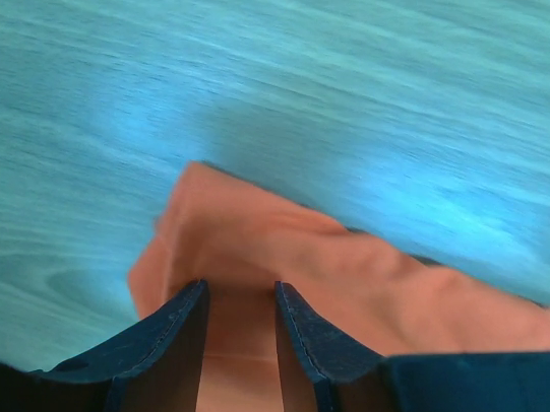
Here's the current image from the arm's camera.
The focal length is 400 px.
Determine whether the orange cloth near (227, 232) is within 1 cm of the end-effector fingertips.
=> No.
